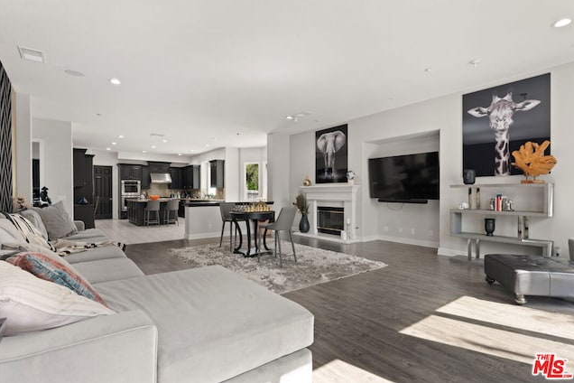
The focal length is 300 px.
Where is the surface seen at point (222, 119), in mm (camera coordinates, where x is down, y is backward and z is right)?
(-1670, -6860, -1502)

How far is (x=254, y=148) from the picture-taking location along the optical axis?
37.0 feet

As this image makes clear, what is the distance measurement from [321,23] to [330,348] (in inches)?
116

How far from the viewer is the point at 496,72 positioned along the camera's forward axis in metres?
4.29

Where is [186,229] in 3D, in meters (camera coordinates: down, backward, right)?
(0.94, -7.25, -2.47)

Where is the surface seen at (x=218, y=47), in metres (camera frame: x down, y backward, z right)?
(-1.69, -3.46, -0.80)

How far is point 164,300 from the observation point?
64.6 inches

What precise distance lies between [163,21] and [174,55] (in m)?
0.74

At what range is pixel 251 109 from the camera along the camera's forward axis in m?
6.07

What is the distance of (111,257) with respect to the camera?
291cm

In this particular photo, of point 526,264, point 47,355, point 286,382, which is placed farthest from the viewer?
point 526,264

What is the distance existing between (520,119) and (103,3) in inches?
217

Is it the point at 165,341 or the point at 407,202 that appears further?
the point at 407,202

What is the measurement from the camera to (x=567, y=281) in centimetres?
289

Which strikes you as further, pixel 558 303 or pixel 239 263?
pixel 239 263

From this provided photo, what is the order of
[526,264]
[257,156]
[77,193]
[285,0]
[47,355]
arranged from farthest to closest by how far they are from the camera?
[257,156]
[77,193]
[526,264]
[285,0]
[47,355]

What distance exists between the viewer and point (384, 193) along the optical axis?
660 centimetres

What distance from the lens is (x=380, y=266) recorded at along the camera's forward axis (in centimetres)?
451

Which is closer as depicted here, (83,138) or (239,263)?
(239,263)

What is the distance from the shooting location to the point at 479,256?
494cm

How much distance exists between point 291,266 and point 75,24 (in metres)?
3.88

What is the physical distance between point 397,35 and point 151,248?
18.5 feet

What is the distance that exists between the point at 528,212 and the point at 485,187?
725 millimetres
